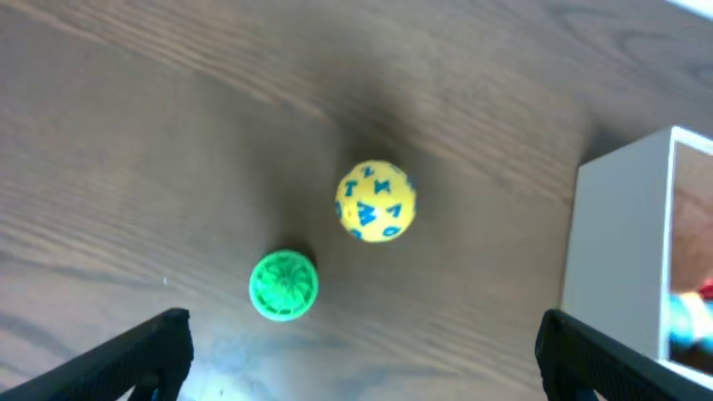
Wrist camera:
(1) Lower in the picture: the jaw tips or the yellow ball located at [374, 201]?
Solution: the jaw tips
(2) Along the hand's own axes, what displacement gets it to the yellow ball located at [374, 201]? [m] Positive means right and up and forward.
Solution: [0.011, -0.044, 0.166]
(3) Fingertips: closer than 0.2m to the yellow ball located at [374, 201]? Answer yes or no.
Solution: yes
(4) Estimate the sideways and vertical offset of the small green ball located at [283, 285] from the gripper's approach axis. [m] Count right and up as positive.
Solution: [-0.056, -0.103]
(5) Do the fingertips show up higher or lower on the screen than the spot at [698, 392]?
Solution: higher
